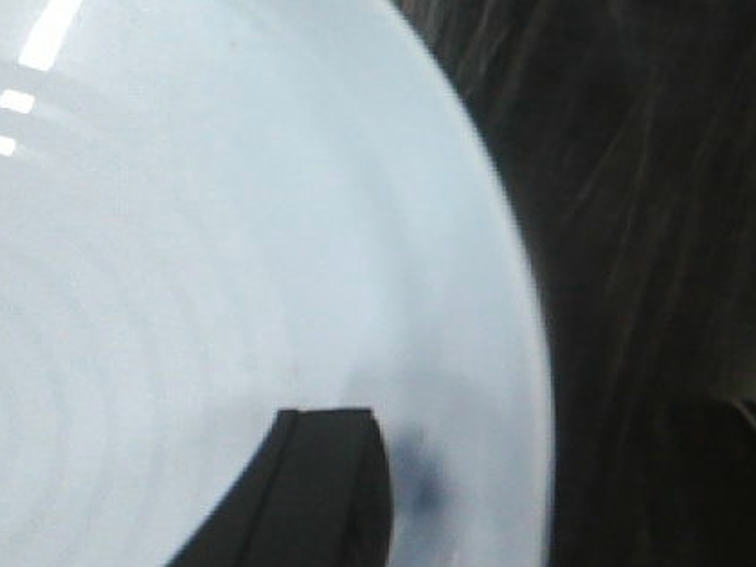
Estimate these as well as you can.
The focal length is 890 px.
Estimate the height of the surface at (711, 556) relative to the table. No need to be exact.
It's 6 centimetres up.
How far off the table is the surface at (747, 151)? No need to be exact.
It's 0 centimetres up.
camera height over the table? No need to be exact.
The camera is at 14 centimetres.
